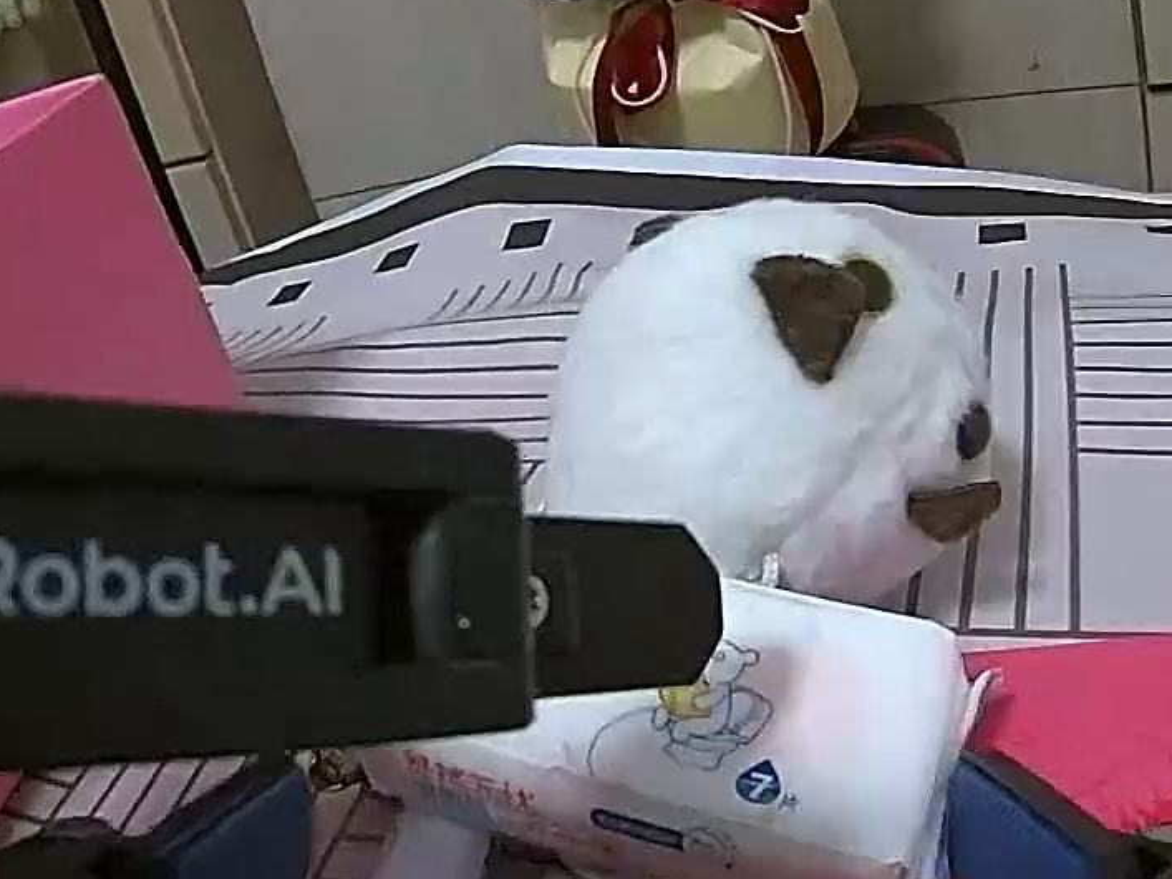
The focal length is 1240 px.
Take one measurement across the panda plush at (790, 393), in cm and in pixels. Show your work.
Real size ≈ 7.1 cm
Edge pixels: (567, 346), (992, 436)
Size in pixels = √((992 − 567)² + (436 − 346)²) = 434 px
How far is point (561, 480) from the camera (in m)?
0.200
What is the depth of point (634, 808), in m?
0.155
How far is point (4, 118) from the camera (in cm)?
28.2
